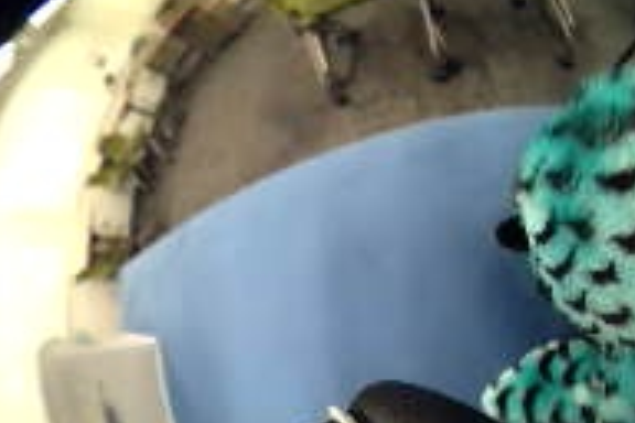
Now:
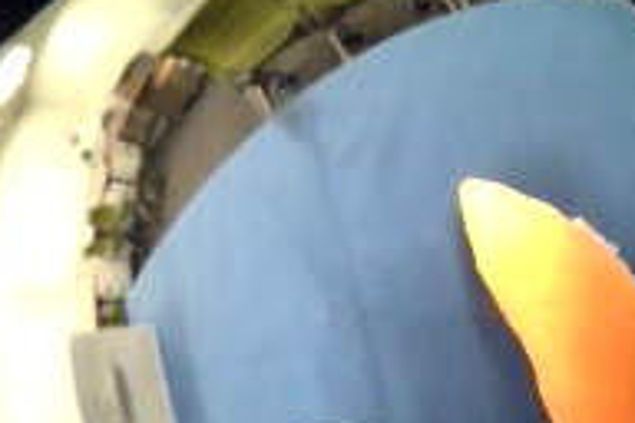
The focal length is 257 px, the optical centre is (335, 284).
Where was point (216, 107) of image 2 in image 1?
[260, 49]
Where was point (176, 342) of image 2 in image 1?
[220, 417]
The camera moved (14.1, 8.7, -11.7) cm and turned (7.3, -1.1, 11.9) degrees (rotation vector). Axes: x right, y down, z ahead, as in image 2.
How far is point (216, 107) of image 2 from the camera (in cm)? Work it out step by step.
Match in image 1: (260, 49)
Lens distortion: too large to triangulate
Estimated depth: about 182.2 cm
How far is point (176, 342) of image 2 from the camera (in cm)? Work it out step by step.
Match in image 1: (220, 417)
Lens distortion: too large to triangulate
Estimated depth: about 30.4 cm
